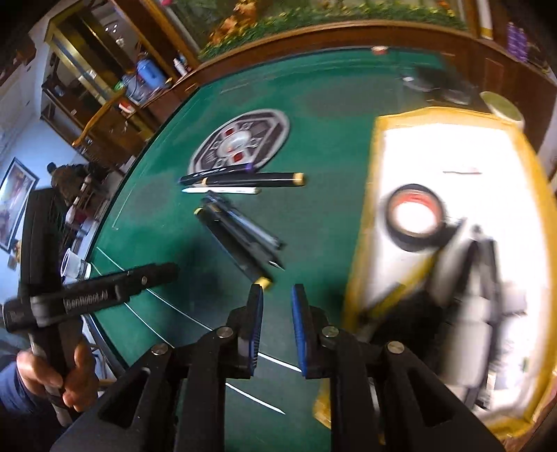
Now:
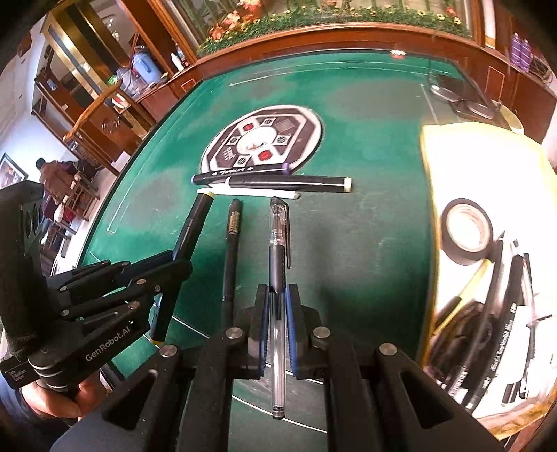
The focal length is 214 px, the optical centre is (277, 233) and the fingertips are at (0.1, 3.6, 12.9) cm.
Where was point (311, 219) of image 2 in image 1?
[266, 211]
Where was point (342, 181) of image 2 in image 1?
[293, 176]
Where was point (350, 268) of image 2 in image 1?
[293, 254]
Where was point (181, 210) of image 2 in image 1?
[171, 207]
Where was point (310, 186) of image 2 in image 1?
[266, 182]
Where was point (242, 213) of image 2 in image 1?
[214, 208]
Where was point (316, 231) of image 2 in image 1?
[269, 221]
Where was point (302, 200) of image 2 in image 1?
[261, 195]
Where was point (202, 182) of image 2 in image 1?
[187, 182]
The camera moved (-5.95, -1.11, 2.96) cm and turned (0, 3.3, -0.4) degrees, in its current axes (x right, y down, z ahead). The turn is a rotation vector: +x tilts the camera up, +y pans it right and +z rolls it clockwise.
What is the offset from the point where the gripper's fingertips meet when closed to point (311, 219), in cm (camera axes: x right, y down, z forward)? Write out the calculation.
In image 1: (266, 211)
Lens distortion: small
Corrected for the turn = (266, 211) rotated by (0, -3.3, 0.4) degrees = (254, 211)
Parallax in x = 254 − 311 = -57 px
Pixels from centre = 254 − 277 = -23 px
Depth = (focal length × move right − pixels from centre × move ahead) / parallax = (214 × (-5.95) − (-23) × 2.96) / (-57) = (-1273.3 − (-68.08)) / (-57) = -1205.22 / (-57) = 21.1 cm
Right of the camera = (x − centre x) × depth / focal length = (311 − 277) × 21.1 / 214 = 3.4 cm
Down from the camera = (y − centre y) × depth / focal length = (219 − 233) × 21.1 / 214 = -1.4 cm
Offset = (right, down, depth) − fingertips = (3.4, -1.4, 21.1) − (0.1, 3.6, 12.9) = (3.3, -5.0, 8.2) cm
Between the fingers? no
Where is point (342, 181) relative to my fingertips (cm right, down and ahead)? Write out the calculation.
In image 1: (293, 176)
Lens distortion: small
Corrected for the turn = (293, 176) rotated by (0, -3.3, 0.4) degrees = (281, 176)
Parallax in x = 281 − 342 = -61 px
Pixels from centre = 281 − 277 = 4 px
Depth = (focal length × move right − pixels from centre × move ahead) / parallax = (214 × (-5.95) − 4 × 2.96) / (-61) = (-1273.3 − 11.84) / (-61) = -1285.14 / (-61) = 21.1 cm
Right of the camera ≈ 6.7 cm
Down from the camera ≈ -5.4 cm
Offset = (right, down, depth) − fingertips = (6.7, -5.4, 21.1) − (0.1, 3.6, 12.9) = (6.6, -9.0, 8.2) cm
Between the fingers? no
